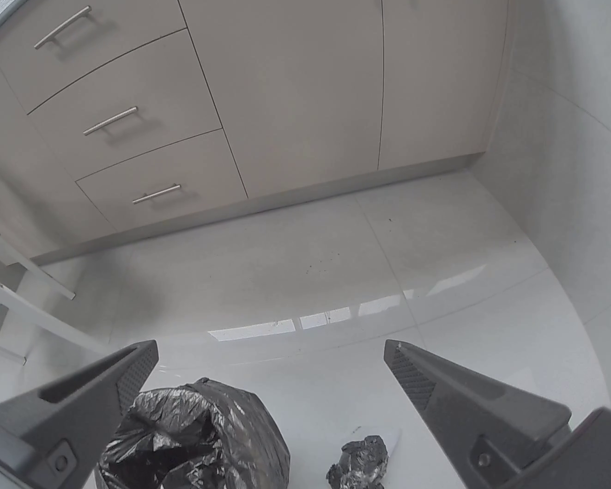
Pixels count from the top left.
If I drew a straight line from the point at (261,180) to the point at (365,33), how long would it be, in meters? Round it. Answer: 0.42 meters
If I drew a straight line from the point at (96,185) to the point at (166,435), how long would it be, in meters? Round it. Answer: 0.62 meters
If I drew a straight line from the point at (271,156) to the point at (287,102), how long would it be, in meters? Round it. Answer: 0.14 meters
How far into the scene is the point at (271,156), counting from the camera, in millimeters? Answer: 563 millimeters
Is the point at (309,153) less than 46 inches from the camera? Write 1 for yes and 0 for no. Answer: 1
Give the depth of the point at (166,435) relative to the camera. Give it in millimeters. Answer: 240 millimeters
